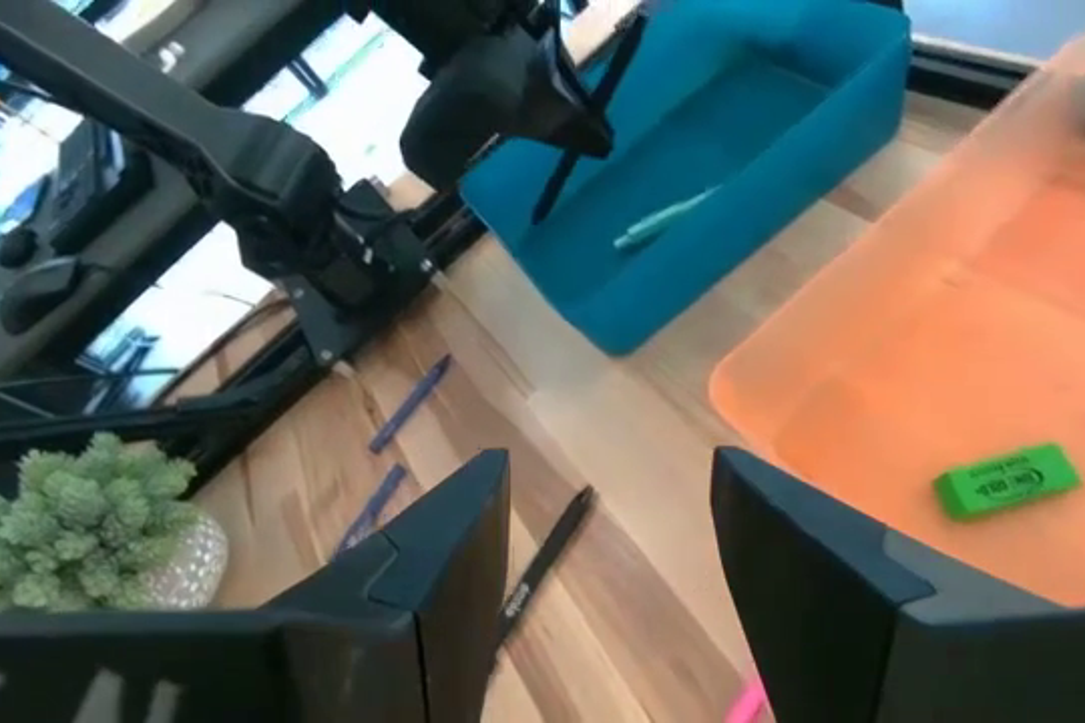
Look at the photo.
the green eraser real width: 0.8 inches
